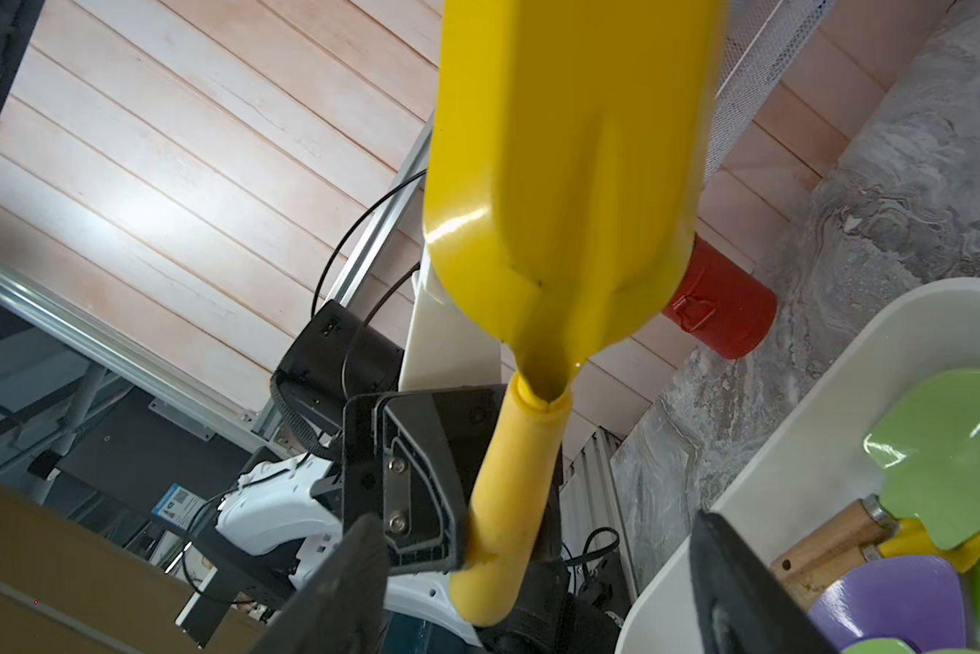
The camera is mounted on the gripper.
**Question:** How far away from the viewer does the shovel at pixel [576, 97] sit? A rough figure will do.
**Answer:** 9 cm

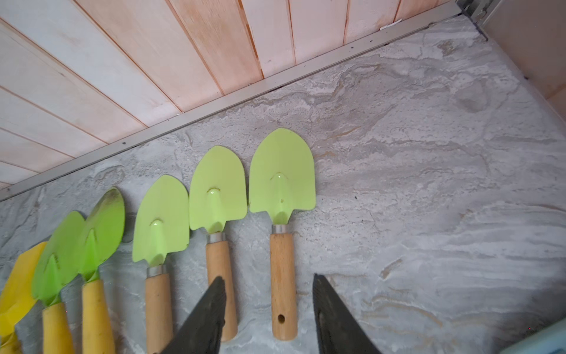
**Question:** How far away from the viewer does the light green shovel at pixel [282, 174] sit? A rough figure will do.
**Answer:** 21 cm

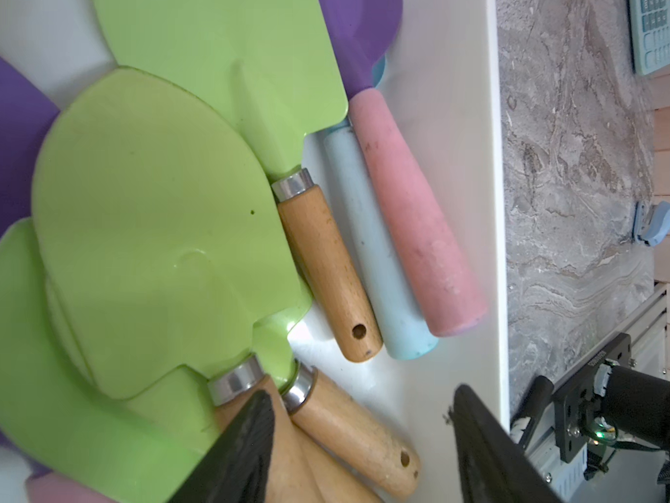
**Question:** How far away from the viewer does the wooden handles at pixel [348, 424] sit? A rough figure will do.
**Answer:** 15 cm

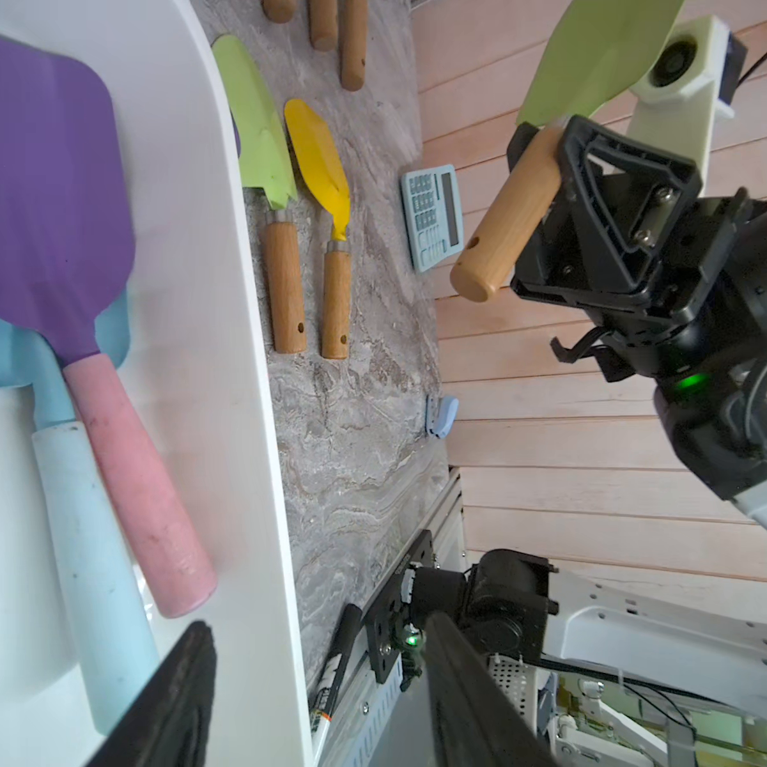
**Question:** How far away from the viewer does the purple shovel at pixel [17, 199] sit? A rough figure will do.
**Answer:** 15 cm

